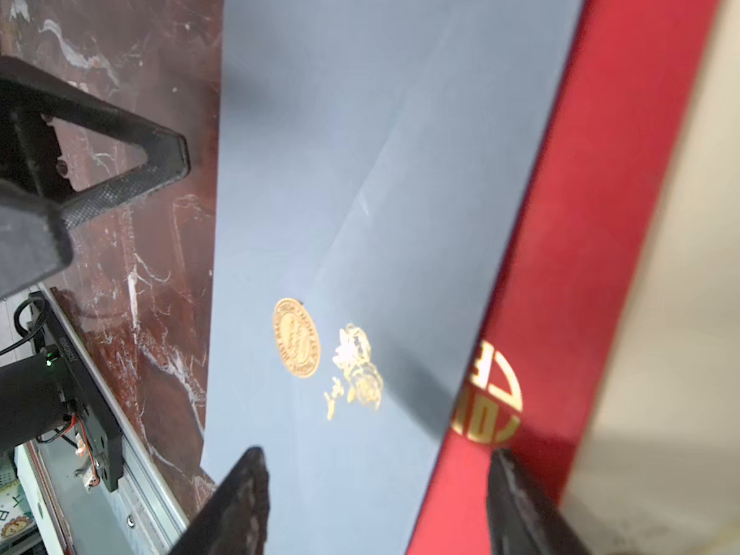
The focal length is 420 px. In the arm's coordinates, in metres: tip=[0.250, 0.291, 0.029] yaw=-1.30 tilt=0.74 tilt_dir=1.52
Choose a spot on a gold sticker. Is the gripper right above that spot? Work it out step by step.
Gold sticker: at (477, 420)
Spot straight below the gripper: (421, 423)
Gap right in the picture ≈ 0.015 m
Gap up in the picture ≈ 0.008 m
Picture right, in the arm's axes = (cos(yaw), sin(yaw)) = (cos(-1.30), sin(-1.30)) = (0.267, -0.964)
Picture up, in the arm's axes = (-sin(yaw), cos(yaw)) = (0.964, 0.267)
Move = gap right * picture right + gap up * picture up = 0.015 * (0.267, -0.964) + 0.008 * (0.964, 0.267) = (0.012, -0.012) m
New position = tip + move = (0.250, 0.291) + (0.012, -0.012) = (0.262, 0.279) m
Length of the move = sqrt(0.012^2 + (-0.012)^2) = 0.017 m
Lined up (within 0.02 m)? 0.017 < 0.02, so yes
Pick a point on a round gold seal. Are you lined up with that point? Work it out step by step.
Round gold seal: at (299, 345)
Spot straight below the gripper: (421, 423)
Gap right in the picture ≈ -0.050 m
Gap up in the picture ≈ 0.003 m
Picture right, in the arm's axes = (cos(yaw), sin(yaw)) = (cos(-1.30), sin(-1.30)) = (0.267, -0.964)
Picture up, in the arm's axes = (-sin(yaw), cos(yaw)) = (0.964, 0.267)
Move = gap right * picture right + gap up * picture up = -0.050 * (0.267, -0.964) + 0.003 * (0.964, 0.267) = (-0.010, 0.049) m
New position = tip + move = (0.250, 0.291) + (-0.010, 0.049) = (0.240, 0.340) m
Length of the move = sqrt((-0.010)^2 + 0.049^2) = 0.050 m
Lined up (within 0.02 m)? 0.050 >= 0.02, so no
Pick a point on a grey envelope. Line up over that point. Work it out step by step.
Grey envelope: at (398, 23)
Spot straight below the gripper: (421, 423)
Gap right in the picture ≈ -0.011 m
Gap up in the picture ≈ 0.091 m
Picture right, in the arm's axes = (cos(yaw), sin(yaw)) = (cos(-1.30), sin(-1.30)) = (0.267, -0.964)
Picture up, in the arm's axes = (-sin(yaw), cos(yaw)) = (0.964, 0.267)
Move = gap right * picture right + gap up * picture up = -0.011 * (0.267, -0.964) + 0.091 * (0.964, 0.267) = (0.085, 0.035) m
New position = tip + move = (0.250, 0.291) + (0.085, 0.035) = (0.335, 0.326) m
Length of the move = sqrt(0.085^2 + 0.035^2) = 0.092 m
Lined up to begin with (within 0.02 m)? 0.092 >= 0.02, so no
